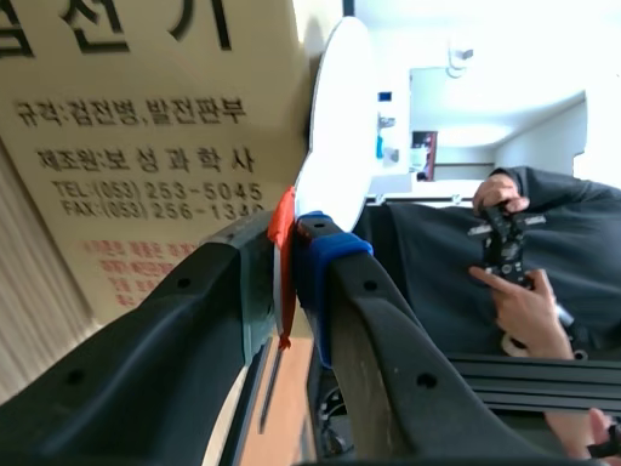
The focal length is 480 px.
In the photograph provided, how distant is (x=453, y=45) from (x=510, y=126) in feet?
2.078

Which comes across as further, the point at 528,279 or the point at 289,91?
the point at 528,279

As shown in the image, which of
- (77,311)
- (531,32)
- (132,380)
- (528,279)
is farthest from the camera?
(531,32)

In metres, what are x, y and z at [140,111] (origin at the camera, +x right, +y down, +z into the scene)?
(-0.048, -0.035, 0.136)

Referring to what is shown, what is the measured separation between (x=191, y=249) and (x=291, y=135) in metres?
0.060

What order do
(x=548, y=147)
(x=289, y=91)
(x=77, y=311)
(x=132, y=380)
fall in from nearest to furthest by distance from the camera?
1. (x=132, y=380)
2. (x=289, y=91)
3. (x=77, y=311)
4. (x=548, y=147)

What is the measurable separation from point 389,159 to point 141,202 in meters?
2.296

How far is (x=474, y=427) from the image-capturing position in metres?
0.055

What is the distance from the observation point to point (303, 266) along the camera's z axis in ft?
0.331

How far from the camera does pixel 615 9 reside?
6.689 feet

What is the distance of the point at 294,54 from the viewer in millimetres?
120

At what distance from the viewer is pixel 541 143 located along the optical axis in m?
2.526

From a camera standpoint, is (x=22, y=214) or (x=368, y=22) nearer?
(x=22, y=214)

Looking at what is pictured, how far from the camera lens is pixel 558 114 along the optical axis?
7.845 ft

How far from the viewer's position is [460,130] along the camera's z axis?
2.700 m

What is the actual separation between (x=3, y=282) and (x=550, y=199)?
3.200ft

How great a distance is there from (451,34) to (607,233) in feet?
5.647

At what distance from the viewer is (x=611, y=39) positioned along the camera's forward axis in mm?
2149

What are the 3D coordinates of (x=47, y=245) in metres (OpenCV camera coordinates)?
(-0.096, 0.005, 0.179)

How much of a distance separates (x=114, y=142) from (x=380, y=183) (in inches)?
79.48

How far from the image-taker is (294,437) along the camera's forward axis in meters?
0.616

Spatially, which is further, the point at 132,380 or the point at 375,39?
the point at 375,39

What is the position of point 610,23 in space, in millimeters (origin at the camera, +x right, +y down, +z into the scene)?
(1439, -1004, 2146)
